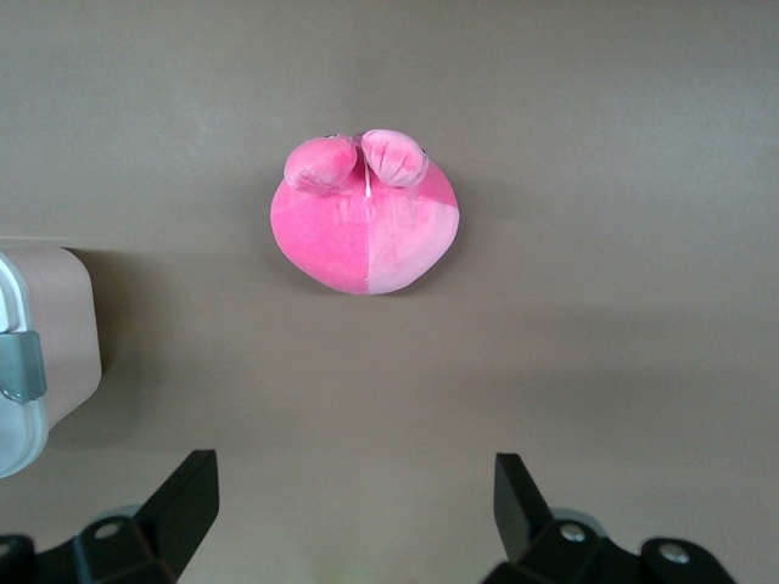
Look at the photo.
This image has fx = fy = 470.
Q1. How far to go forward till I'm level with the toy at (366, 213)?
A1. 25.0cm.

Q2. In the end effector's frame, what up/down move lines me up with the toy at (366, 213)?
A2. Up 10.0cm.

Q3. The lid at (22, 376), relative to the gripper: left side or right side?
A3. Left.

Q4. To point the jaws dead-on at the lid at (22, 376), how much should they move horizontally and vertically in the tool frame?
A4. Left 32.4cm and down 4.6cm.

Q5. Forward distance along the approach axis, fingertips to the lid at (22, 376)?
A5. 26.1cm.

